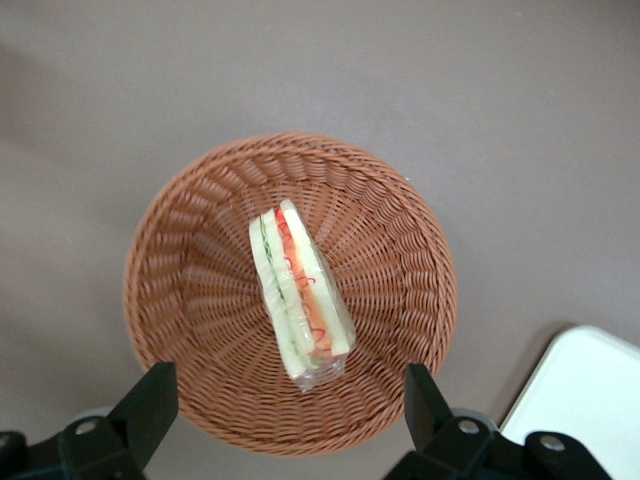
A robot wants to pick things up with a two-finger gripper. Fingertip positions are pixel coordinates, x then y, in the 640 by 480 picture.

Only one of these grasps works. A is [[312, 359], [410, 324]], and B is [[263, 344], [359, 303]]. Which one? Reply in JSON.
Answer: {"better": "B", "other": "finger_hits_object"}

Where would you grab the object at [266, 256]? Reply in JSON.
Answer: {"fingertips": [[254, 312], [339, 271]]}

